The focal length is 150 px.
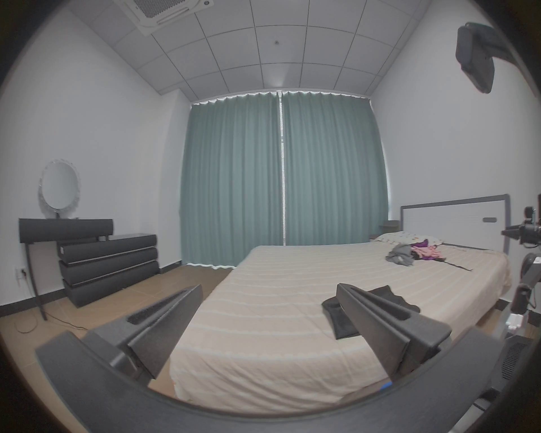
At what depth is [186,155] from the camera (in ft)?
6.959

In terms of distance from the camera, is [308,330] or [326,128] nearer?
[308,330]

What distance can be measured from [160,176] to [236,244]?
144.5cm

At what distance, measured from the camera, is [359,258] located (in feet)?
3.330

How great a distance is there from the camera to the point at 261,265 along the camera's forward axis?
3.204 ft

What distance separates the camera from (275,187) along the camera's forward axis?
203.1cm

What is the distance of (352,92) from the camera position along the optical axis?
6.046 feet

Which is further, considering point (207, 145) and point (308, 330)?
point (207, 145)

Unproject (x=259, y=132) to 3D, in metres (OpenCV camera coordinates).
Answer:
(-0.170, -1.300, 2.039)

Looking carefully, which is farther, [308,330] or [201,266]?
[201,266]

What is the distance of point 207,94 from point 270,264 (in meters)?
2.878

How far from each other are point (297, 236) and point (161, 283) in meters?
1.831

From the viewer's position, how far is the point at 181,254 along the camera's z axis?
2.119m

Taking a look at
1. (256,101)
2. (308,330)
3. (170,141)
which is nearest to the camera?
(308,330)

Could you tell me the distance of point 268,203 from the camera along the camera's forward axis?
6.706 ft

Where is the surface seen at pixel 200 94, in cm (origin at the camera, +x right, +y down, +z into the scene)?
(-121.8, -213.9, 191.8)

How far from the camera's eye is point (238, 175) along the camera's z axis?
2.068 metres

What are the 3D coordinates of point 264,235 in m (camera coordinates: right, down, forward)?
(-0.077, 0.260, 2.051)

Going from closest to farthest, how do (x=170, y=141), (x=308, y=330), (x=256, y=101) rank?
(x=308, y=330) < (x=170, y=141) < (x=256, y=101)

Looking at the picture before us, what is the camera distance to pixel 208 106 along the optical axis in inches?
83.03

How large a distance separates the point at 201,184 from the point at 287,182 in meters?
1.312

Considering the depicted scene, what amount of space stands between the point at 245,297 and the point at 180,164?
2.346 m

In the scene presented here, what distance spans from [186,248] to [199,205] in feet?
2.389
